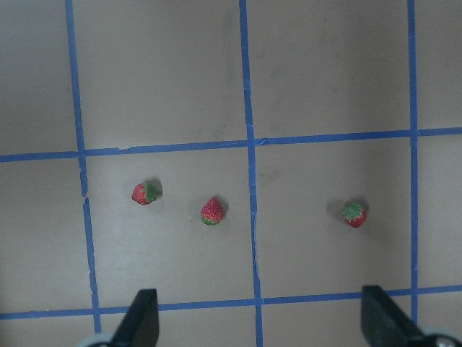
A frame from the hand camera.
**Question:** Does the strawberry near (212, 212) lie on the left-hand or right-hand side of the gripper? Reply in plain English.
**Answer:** Relative to the end effector, the strawberry near (212, 212) falls on the left.

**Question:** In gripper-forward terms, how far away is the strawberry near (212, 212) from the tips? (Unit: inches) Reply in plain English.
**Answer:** Depth-wise, along the approach, the strawberry near (212, 212) lies in front of the fingers by 12.0 inches.

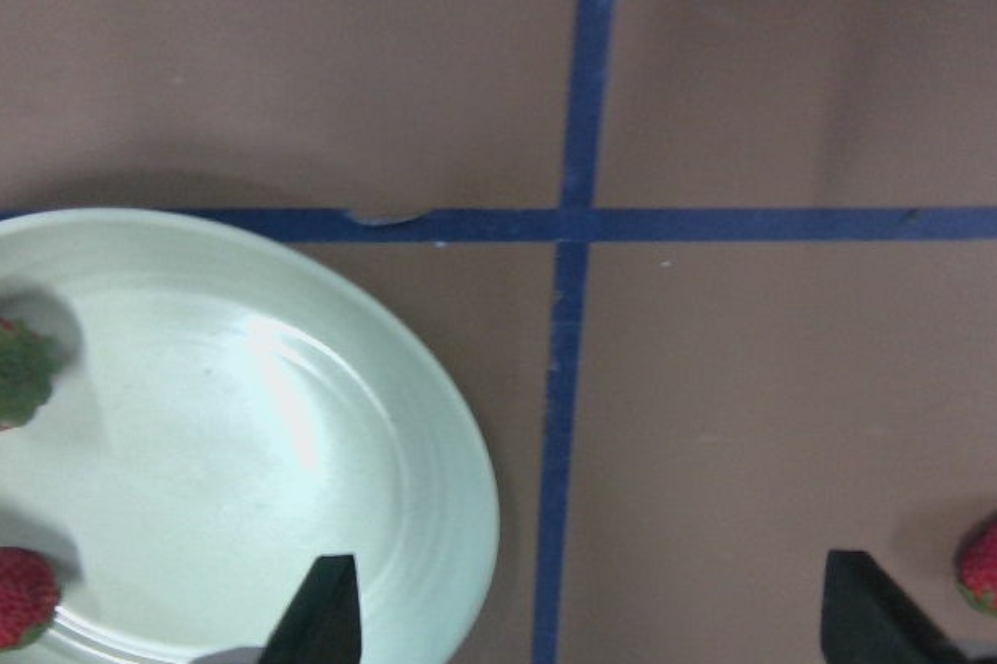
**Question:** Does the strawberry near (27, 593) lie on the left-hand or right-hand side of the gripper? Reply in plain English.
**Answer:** Relative to the end effector, the strawberry near (27, 593) falls on the left.

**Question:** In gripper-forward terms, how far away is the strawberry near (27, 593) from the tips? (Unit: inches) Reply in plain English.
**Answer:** Depth-wise, along the approach, the strawberry near (27, 593) lies in front of the fingers by 2.6 inches.

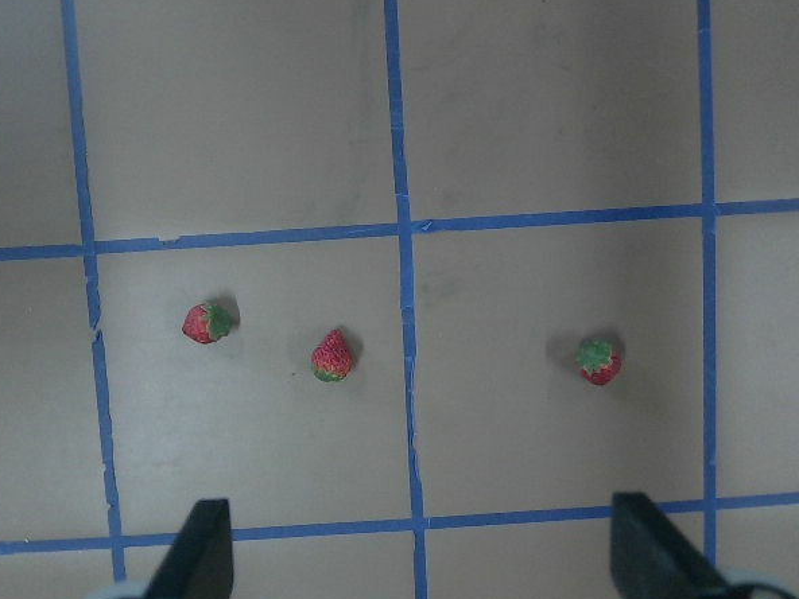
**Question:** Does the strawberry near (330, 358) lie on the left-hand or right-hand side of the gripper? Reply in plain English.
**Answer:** Relative to the end effector, the strawberry near (330, 358) falls on the left.

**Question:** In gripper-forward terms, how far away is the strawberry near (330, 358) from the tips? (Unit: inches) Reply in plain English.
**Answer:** Depth-wise, along the approach, the strawberry near (330, 358) lies in front of the fingers by 12.0 inches.

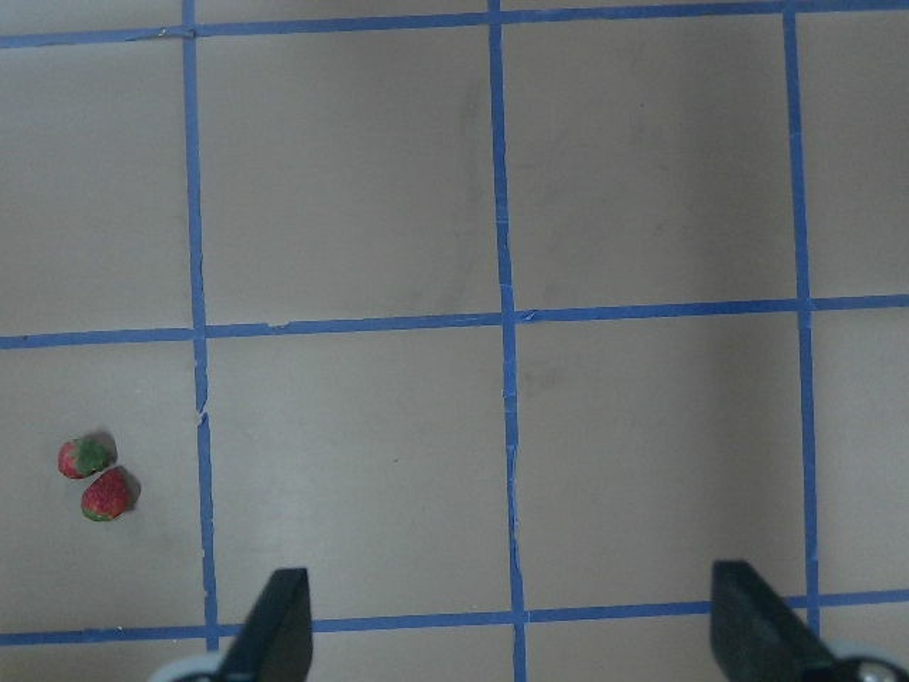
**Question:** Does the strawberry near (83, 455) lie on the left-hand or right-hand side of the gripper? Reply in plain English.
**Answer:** Relative to the end effector, the strawberry near (83, 455) falls on the left.

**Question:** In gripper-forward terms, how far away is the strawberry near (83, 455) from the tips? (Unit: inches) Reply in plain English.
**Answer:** Depth-wise, along the approach, the strawberry near (83, 455) lies in front of the fingers by 12.8 inches.

